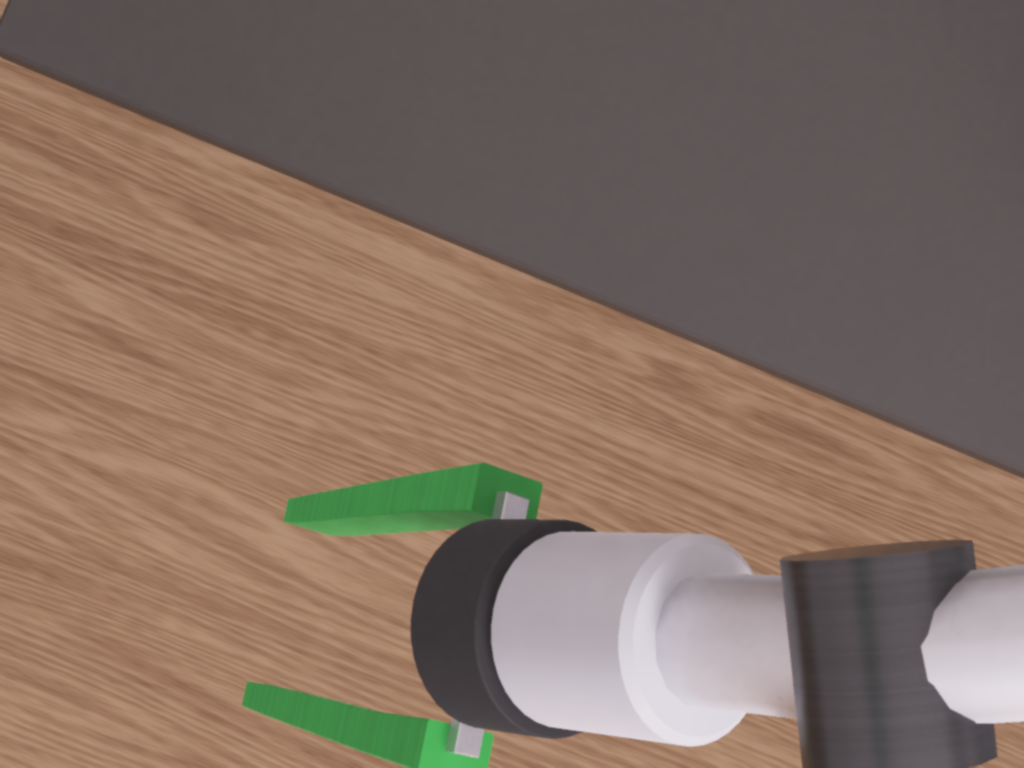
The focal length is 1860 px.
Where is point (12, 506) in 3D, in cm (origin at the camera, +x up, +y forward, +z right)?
(-11.5, 174.5, -47.0)

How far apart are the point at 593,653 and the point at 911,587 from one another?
108 mm

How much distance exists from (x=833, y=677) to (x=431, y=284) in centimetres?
129.4

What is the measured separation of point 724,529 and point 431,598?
1.164 m

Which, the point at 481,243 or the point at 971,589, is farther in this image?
the point at 481,243

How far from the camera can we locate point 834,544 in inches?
68.69

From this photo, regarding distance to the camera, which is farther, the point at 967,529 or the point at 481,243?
the point at 967,529

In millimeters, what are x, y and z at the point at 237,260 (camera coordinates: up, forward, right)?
(117, 1757, -260)

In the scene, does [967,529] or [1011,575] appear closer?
[1011,575]

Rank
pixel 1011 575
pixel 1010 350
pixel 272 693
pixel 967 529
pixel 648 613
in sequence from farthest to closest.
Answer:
pixel 967 529 > pixel 1010 350 > pixel 272 693 > pixel 648 613 > pixel 1011 575

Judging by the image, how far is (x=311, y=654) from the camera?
5.706 ft

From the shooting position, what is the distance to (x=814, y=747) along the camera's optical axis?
1.610 feet

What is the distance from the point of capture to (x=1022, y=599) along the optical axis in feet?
1.535

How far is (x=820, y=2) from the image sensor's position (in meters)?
0.899

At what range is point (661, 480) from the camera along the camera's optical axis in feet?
5.733

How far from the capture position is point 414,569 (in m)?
1.743

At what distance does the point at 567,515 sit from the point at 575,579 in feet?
3.888

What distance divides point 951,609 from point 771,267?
0.432 meters

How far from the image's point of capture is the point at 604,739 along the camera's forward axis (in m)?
1.736

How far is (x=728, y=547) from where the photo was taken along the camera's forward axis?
22.33 inches

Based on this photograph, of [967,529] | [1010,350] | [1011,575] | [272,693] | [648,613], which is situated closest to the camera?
[1011,575]

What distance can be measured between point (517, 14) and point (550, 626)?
1.379ft

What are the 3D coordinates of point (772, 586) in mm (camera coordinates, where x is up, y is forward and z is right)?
(-57, 522, 73)
